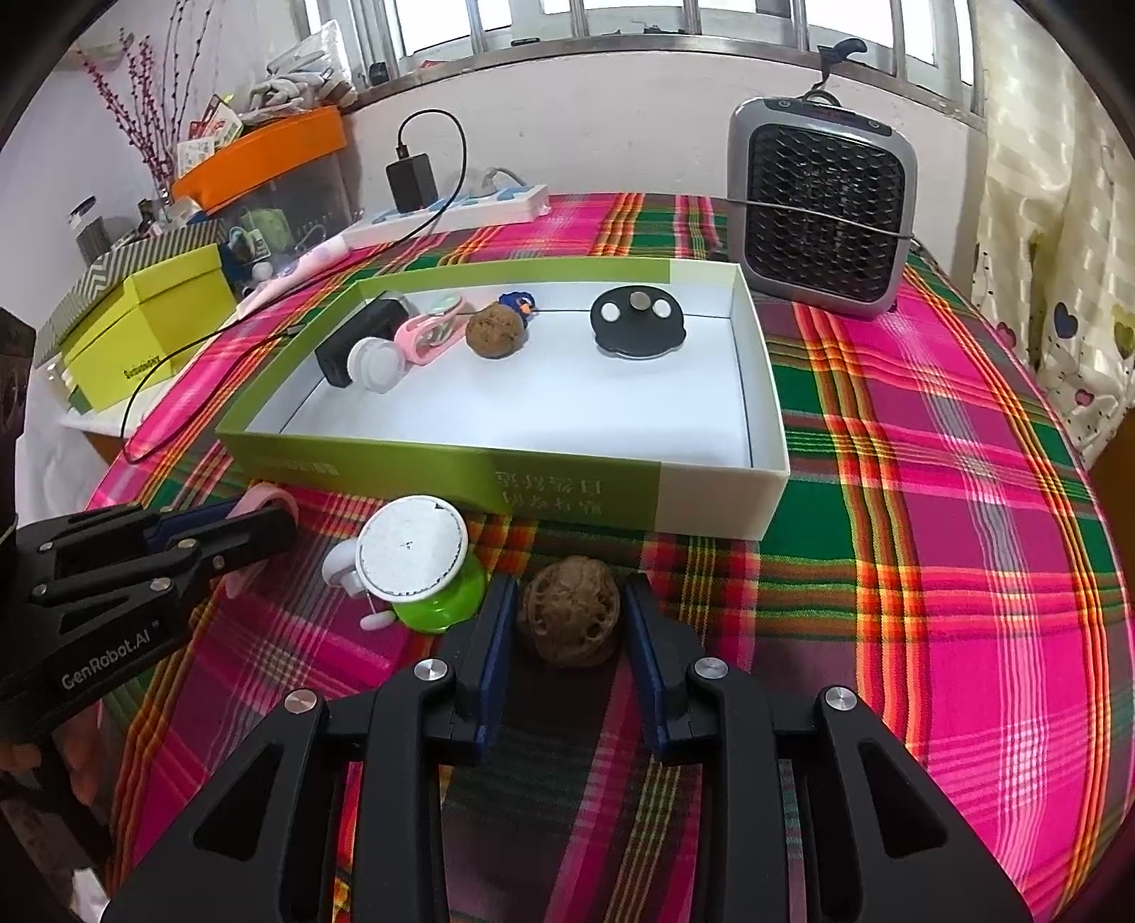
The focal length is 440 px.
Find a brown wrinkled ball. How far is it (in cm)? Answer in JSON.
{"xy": [569, 607], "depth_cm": 10.1}
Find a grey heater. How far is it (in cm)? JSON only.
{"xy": [821, 181], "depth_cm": 16.6}
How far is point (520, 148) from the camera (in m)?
0.465
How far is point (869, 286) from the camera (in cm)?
19.3
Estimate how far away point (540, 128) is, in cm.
43.9
